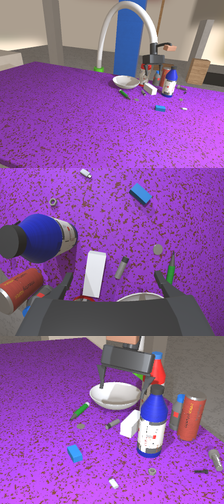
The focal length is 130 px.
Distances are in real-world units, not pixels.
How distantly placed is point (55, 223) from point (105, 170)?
193 mm

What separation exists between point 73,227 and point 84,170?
133mm

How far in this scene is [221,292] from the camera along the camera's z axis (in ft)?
1.066

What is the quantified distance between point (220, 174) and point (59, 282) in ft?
2.003

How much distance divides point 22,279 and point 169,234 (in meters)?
0.331

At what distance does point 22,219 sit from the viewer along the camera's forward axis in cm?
24.6

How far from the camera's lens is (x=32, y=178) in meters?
0.232

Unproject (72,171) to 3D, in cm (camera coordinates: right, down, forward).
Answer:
(-9.0, -18.6, 24.0)

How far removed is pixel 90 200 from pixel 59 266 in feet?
0.537

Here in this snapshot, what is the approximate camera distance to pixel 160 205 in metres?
0.266

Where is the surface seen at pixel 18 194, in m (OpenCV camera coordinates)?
(-0.239, -0.147, 0.234)

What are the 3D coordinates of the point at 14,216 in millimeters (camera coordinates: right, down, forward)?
(-247, -89, 242)

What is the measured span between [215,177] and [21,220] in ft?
1.943

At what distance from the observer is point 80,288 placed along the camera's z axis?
0.919 feet

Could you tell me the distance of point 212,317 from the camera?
1.117ft

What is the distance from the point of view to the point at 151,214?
26.8 centimetres

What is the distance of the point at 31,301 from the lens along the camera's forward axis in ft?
0.641

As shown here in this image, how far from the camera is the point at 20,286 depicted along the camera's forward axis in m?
0.178
